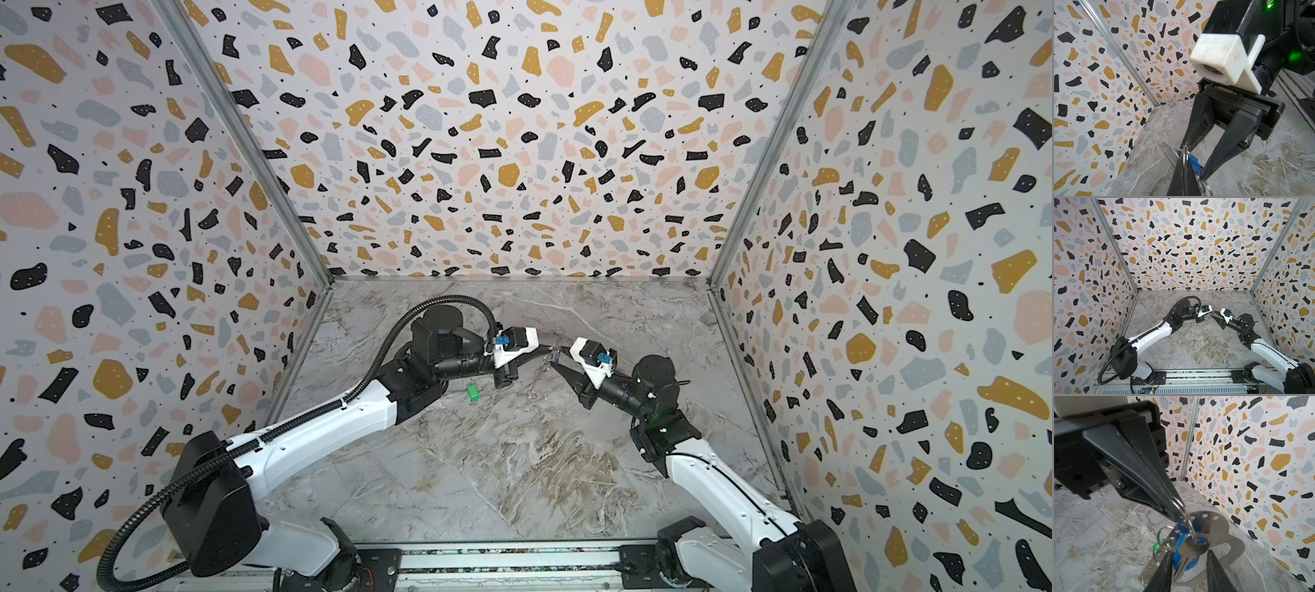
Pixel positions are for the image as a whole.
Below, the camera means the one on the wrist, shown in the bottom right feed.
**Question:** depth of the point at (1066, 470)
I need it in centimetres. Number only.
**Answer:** 9

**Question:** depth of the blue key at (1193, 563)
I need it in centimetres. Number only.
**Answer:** 11

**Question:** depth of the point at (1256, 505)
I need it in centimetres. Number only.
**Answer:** 50

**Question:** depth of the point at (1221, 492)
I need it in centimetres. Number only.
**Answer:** 65

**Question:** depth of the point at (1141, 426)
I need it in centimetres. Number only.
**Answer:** 9

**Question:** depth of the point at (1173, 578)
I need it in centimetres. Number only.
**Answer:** 11

